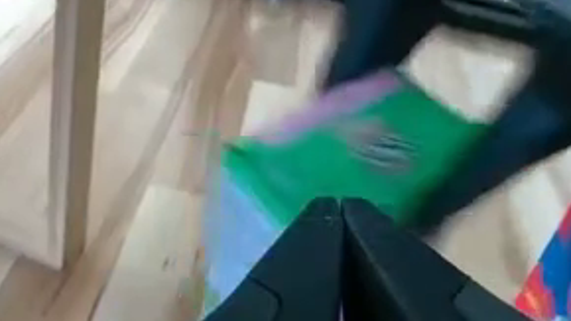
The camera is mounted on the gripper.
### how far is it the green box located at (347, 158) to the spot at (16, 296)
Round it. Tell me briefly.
My estimate is 0.18 m.

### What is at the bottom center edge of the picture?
Black gripper fingers

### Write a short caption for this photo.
Blurry wrist-camera view over a wooden surface

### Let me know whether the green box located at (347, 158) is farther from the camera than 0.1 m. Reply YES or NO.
YES

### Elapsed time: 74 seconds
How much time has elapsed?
74 seconds have elapsed.

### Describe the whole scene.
A blurry view looks down on a light wood-grain surface. A boxy object with green, pink and pale blue areas is in the middle, with dark blurred shapes around it and black gripper fingers in front. A wooden post stands on the left, and something red and blue shows at the right edge.

